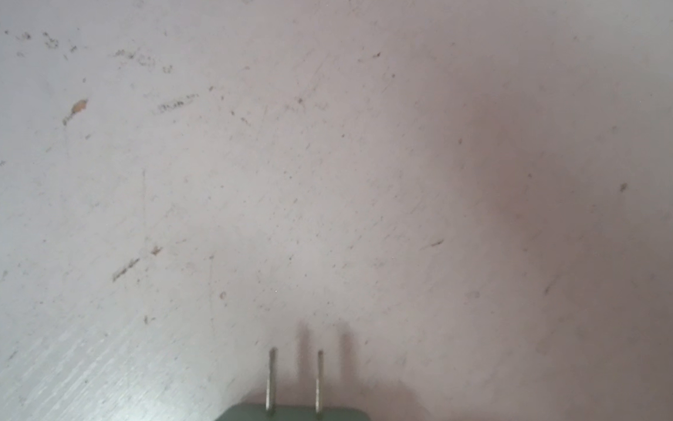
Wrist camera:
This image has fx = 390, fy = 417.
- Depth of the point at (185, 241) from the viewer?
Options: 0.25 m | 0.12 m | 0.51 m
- 0.12 m
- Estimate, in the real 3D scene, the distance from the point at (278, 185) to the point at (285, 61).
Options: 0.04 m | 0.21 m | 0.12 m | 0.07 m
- 0.04 m
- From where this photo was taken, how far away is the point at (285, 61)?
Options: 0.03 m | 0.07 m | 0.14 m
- 0.14 m
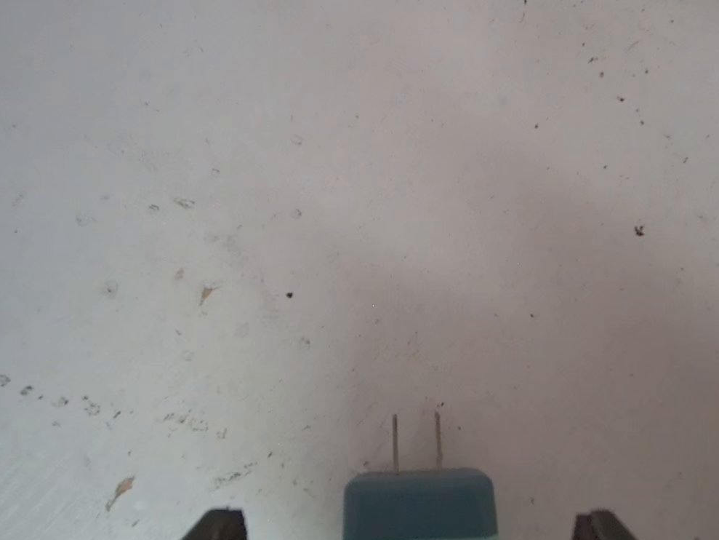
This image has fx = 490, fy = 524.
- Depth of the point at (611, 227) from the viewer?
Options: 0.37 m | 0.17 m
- 0.17 m
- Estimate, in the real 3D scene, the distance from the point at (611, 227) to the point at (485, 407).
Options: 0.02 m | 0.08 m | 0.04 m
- 0.08 m
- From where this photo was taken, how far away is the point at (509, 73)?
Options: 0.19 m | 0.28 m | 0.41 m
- 0.19 m
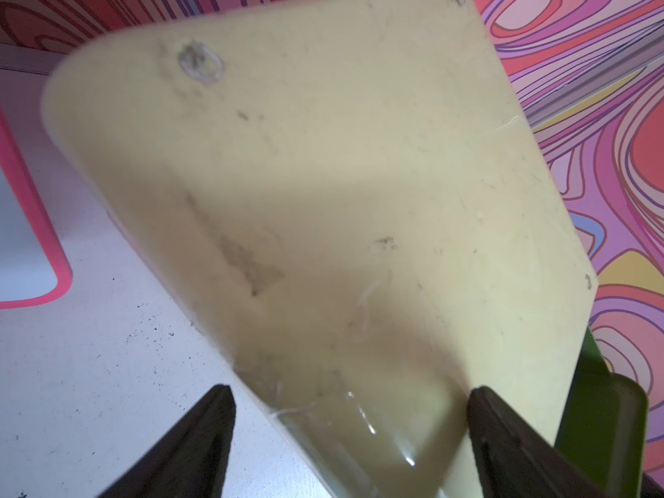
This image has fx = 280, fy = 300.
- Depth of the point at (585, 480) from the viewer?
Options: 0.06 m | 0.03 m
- 0.06 m
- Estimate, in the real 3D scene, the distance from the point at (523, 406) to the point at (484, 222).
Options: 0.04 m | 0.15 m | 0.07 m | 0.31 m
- 0.07 m
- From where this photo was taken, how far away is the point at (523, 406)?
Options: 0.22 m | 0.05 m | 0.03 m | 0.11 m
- 0.11 m
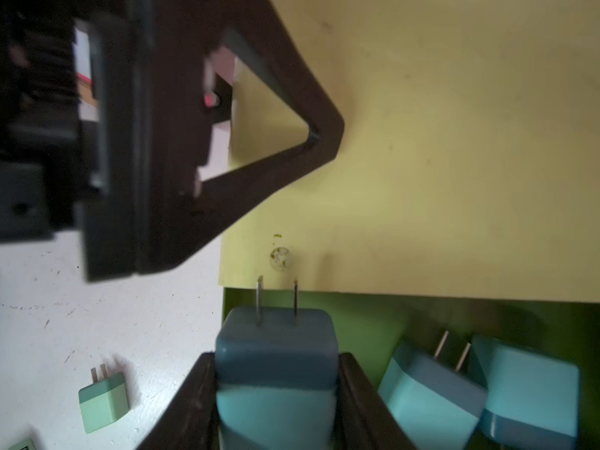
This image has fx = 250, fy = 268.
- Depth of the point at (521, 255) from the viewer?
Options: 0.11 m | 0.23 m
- 0.11 m
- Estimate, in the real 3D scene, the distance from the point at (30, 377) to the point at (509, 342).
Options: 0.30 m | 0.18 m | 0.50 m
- 0.50 m
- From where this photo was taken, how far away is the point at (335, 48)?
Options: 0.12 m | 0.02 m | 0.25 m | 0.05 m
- 0.12 m
